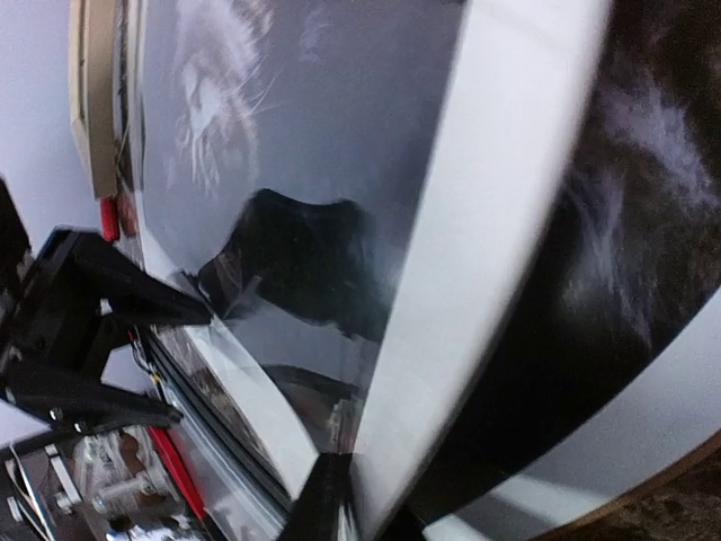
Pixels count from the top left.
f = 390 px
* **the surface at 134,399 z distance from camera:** 0.139 meters.
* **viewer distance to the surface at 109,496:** 1.019 meters.
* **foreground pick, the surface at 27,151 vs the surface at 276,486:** The surface at 276,486.
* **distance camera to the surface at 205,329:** 0.206 meters.
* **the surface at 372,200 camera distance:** 0.079 meters.
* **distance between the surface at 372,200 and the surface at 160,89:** 0.158 meters.
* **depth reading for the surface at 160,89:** 0.169 meters.
